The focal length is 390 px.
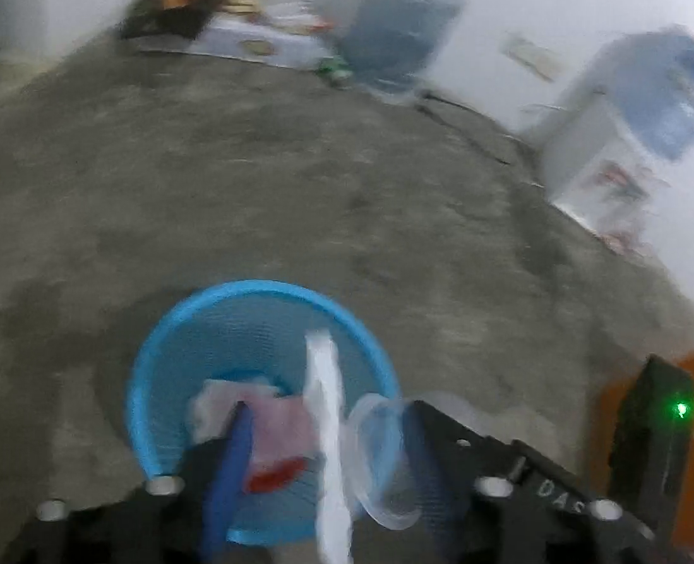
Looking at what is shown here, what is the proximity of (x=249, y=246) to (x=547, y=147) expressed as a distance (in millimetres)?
1080

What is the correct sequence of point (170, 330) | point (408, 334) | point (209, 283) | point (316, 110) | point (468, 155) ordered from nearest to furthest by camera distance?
point (170, 330)
point (209, 283)
point (408, 334)
point (316, 110)
point (468, 155)

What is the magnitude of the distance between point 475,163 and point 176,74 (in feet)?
2.712

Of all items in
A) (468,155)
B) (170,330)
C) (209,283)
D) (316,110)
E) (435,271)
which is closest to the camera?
(170,330)

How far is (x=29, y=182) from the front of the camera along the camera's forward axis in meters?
0.552

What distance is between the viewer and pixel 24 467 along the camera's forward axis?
0.358 meters

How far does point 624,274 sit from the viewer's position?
1.114 meters

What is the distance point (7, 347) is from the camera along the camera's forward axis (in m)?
0.421

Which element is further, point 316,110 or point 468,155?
point 468,155

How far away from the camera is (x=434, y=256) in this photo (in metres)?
0.790

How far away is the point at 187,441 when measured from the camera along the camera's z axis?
448 mm

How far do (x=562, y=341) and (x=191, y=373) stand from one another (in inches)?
32.05

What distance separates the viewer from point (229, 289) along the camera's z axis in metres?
0.375

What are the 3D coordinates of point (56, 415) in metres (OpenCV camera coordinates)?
(-0.412, 0.180, 0.415)

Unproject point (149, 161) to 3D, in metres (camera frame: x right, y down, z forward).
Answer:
(-0.377, -0.244, 0.664)

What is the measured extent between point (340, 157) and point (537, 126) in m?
0.785

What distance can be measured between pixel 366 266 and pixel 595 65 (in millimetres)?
1008

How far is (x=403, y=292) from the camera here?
71.8cm

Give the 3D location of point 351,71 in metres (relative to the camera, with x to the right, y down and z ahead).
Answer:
(0.020, -0.589, 0.970)

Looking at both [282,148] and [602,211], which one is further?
[602,211]

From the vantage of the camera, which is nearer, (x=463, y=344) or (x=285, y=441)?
(x=285, y=441)

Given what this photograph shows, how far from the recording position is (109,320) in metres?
0.508

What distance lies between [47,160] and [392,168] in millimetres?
759
